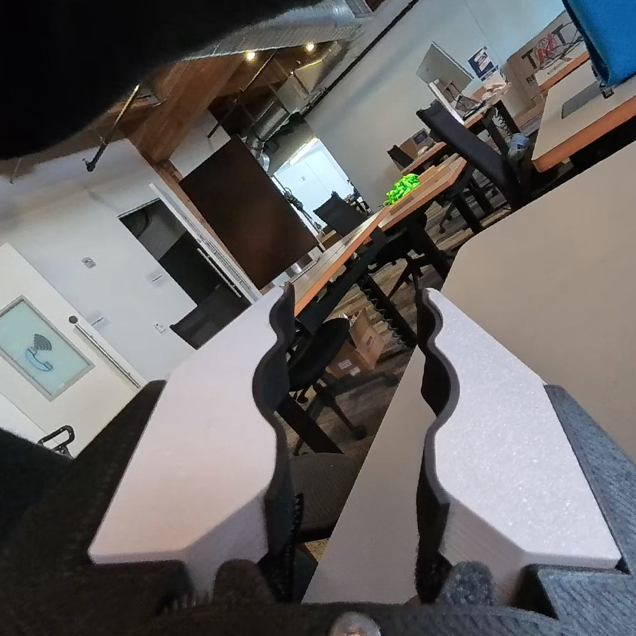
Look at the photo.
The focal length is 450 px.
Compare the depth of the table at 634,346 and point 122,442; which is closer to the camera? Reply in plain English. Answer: Closer: point 122,442
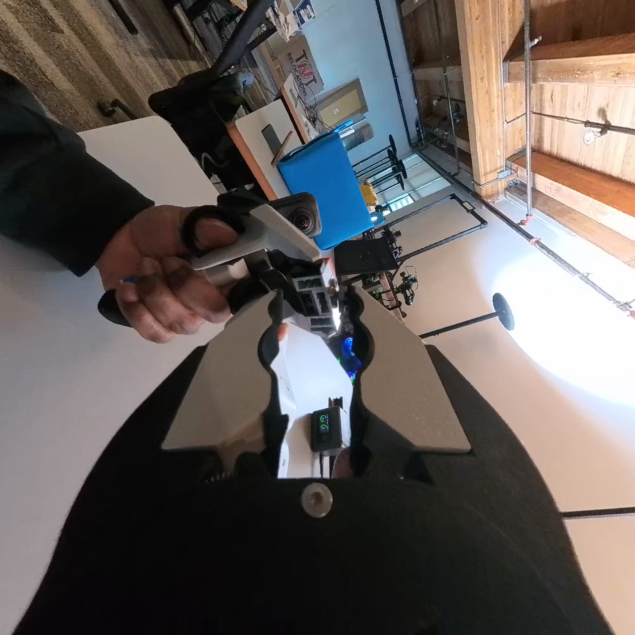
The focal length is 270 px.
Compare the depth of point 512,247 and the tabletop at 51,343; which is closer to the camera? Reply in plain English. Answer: Closer: the tabletop at 51,343
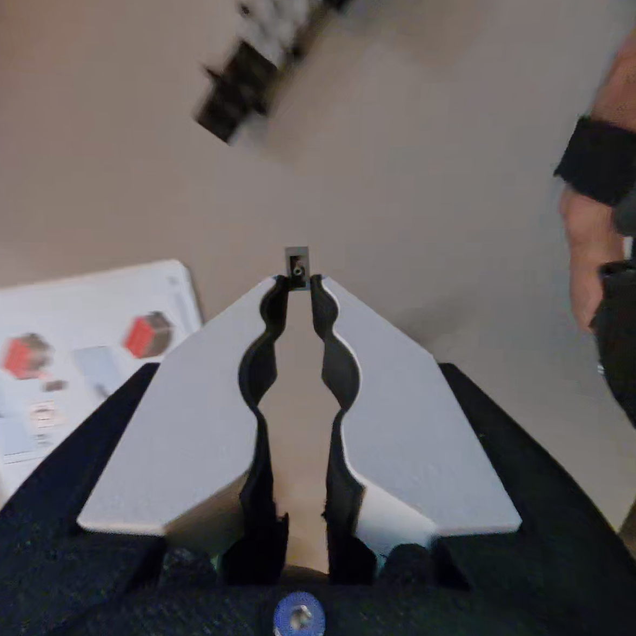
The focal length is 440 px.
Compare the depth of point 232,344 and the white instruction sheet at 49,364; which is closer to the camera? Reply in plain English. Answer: Closer: point 232,344
